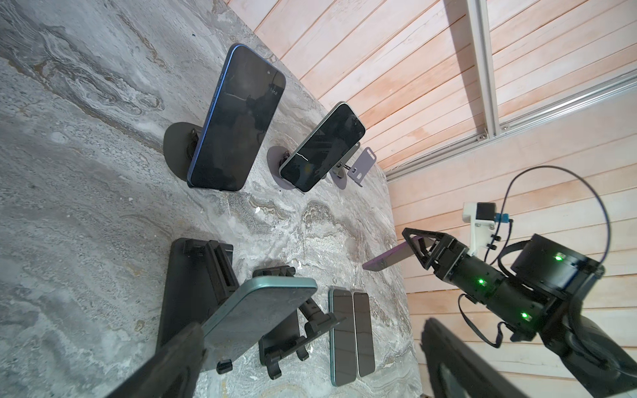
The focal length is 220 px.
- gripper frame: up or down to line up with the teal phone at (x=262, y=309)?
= down
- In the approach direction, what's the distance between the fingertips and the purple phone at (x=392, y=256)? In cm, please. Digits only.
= 29.6
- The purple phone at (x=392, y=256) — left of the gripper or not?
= no
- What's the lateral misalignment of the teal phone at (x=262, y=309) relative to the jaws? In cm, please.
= left by 3.8
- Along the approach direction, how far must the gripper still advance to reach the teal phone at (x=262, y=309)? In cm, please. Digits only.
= 5.2
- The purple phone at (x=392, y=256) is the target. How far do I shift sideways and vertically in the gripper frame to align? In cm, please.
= right by 16.2 and down by 20.7
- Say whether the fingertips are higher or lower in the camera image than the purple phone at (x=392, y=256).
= lower
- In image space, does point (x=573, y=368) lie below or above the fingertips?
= below
